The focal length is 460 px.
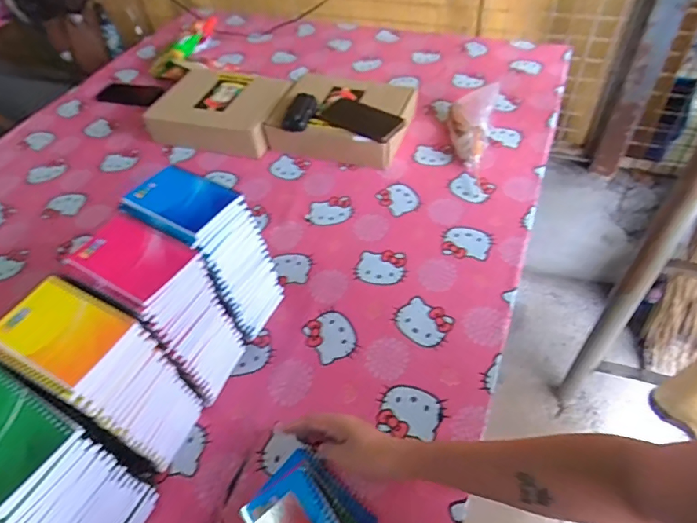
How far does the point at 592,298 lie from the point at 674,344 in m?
0.322

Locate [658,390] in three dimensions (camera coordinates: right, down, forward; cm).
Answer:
(92.0, 38.4, 137.8)

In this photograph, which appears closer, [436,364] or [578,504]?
[578,504]

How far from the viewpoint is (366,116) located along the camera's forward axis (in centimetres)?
98.7

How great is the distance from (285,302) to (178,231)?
0.244 m

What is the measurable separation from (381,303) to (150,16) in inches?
66.85

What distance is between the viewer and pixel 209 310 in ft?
1.922

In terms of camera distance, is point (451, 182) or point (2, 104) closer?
point (451, 182)

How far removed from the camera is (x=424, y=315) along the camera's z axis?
2.337 feet

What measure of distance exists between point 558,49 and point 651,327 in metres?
1.067

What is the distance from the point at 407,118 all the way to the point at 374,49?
1.819ft

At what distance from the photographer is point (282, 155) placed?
100.4 cm

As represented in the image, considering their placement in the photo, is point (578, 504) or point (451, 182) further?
point (451, 182)

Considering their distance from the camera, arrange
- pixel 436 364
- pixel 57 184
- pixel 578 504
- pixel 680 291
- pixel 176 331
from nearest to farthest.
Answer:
1. pixel 578 504
2. pixel 176 331
3. pixel 436 364
4. pixel 57 184
5. pixel 680 291

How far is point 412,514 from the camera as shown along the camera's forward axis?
0.524 metres

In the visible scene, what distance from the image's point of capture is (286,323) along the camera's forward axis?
0.719 meters

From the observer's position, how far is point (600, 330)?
51.19 inches

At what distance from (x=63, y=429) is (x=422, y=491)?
0.386m

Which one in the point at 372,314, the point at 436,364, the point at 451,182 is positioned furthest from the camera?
the point at 451,182

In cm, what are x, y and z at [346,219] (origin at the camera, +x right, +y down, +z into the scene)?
(-0.4, -7.8, 86.4)

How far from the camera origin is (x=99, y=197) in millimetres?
971

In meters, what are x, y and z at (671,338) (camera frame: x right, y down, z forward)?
(1.163, 0.278, 1.670)

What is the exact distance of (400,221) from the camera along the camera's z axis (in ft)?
2.789
